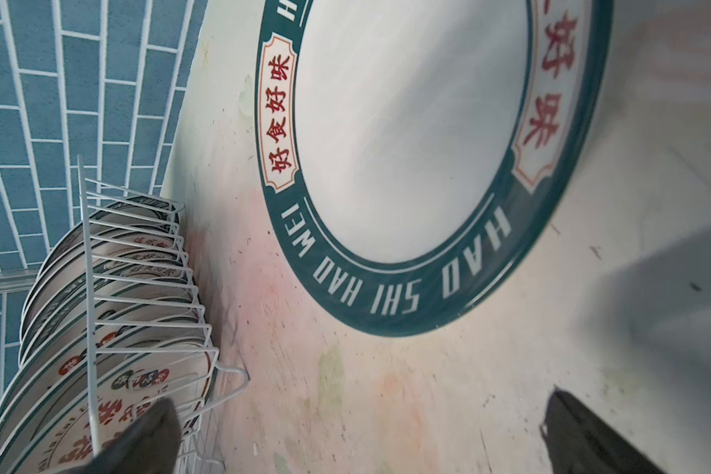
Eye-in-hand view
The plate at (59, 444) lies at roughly 0.28 metres from the camera.
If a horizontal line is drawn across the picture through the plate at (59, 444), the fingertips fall above it.
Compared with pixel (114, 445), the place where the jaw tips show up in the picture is higher.
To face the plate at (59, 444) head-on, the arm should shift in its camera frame down.
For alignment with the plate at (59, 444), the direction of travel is left.
